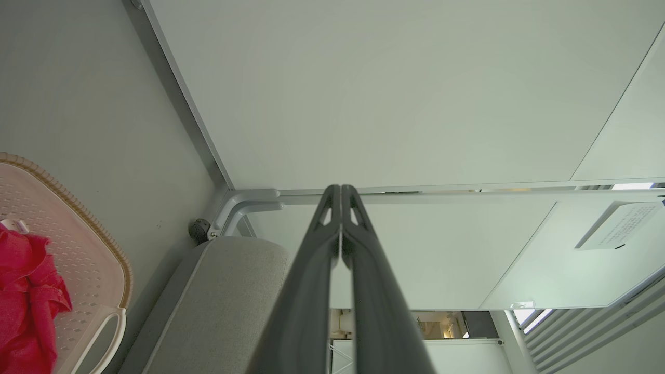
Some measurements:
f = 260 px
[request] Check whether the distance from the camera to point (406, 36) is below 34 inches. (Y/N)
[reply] Y
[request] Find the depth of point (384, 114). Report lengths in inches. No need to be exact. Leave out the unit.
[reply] 27
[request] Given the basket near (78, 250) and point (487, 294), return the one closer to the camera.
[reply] basket near (78, 250)
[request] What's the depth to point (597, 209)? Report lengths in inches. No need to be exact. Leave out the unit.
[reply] 35
